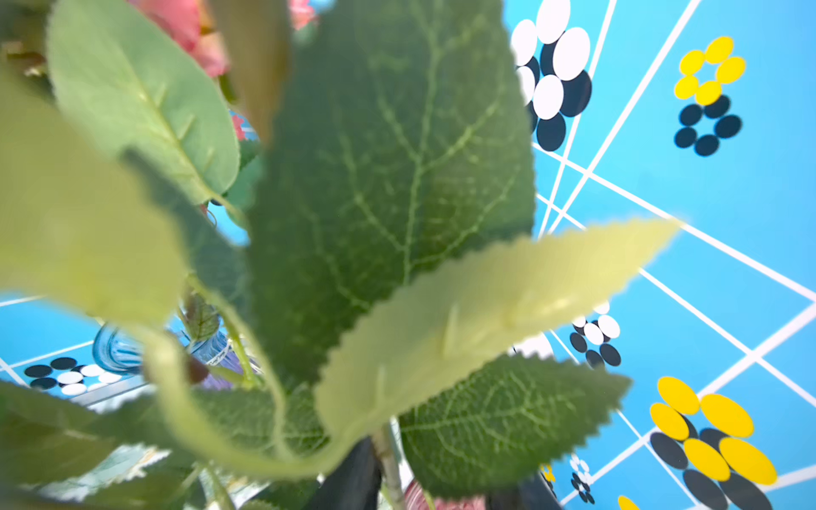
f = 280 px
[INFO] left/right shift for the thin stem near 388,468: 1.0 centimeters to the left
